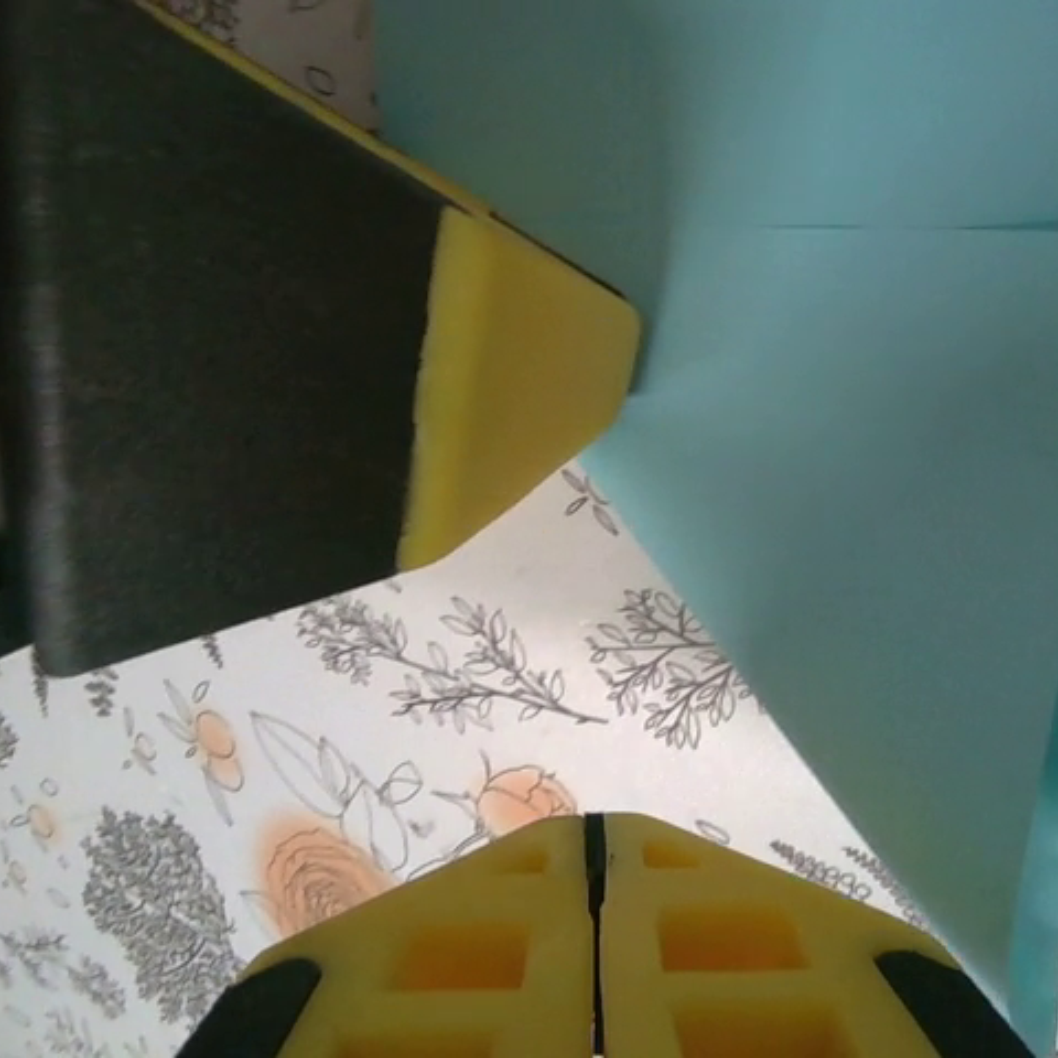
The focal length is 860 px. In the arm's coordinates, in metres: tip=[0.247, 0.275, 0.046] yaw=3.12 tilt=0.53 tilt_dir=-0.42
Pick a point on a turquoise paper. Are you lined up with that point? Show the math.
Turquoise paper: pixel (882, 450)
Going straight down, the gripper lands at: (702, 732)
Offset right in the image ~ 0.022 m
Offset up in the image ~ 0.040 m
Image right, in the arm's axes = (cos(yaw), sin(yaw)) = (cos(3.12), sin(3.12)) = (-1.000, 0.022)
Image up, in the arm's axes = (-sin(yaw), cos(yaw)) = (-0.022, -1.000)
Move = offset right * image right + offset up * image up = 0.022 * (-1.000, 0.022) + 0.040 * (-0.022, -1.000) = (-0.023, -0.040) m
New position = tip + move = (0.247, 0.275) + (-0.023, -0.040) = (0.224, 0.235) m
Length of the move = sqrt((-0.023)**2 + (-0.040)**2) = 0.046 m
Lined up (within 0.02 m)? 0.046 >= 0.02, so no
